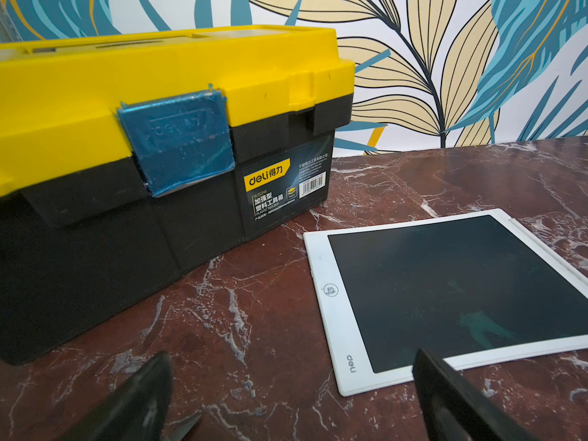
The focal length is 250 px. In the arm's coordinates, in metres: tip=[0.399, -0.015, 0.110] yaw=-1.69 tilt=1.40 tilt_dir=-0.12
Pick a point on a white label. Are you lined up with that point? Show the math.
White label: pixel (311, 184)
Going straight down, the gripper lands at: (293, 438)
Offset right in the image ≈ 0.023 m
Offset up in the image ≈ 0.213 m
Image right, in the arm's axes = (cos(yaw), sin(yaw)) = (cos(-1.69), sin(-1.69)) = (-0.119, -0.993)
Image up, in the arm's axes = (-sin(yaw), cos(yaw)) = (0.993, -0.119)
Move = offset right * image right + offset up * image up = 0.023 * (-0.119, -0.993) + 0.213 * (0.993, -0.119) = (0.209, -0.048) m
New position = tip + move = (0.399, -0.015) + (0.209, -0.048) = (0.608, -0.063) m
Distance to move = sqrt(0.209^2 + (-0.048)^2) = 0.214 m
Lined up (within 0.02 m)? 0.214 >= 0.02, so no
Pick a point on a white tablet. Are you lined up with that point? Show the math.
White tablet: pixel (454, 285)
Going straight down, the gripper lands at: (293, 438)
Offset right in the image ≈ 0.150 m
Offset up in the image ≈ 0.103 m
Image right, in the arm's axes = (cos(yaw), sin(yaw)) = (cos(-1.69), sin(-1.69)) = (-0.119, -0.993)
Image up, in the arm's axes = (-sin(yaw), cos(yaw)) = (0.993, -0.119)
Move = offset right * image right + offset up * image up = 0.150 * (-0.119, -0.993) + 0.103 * (0.993, -0.119) = (0.084, -0.161) m
New position = tip + move = (0.399, -0.015) + (0.084, -0.161) = (0.483, -0.176) m
Distance to move = sqrt(0.084^2 + (-0.161)^2) = 0.182 m
Lined up (within 0.02 m)? 0.182 >= 0.02, so no
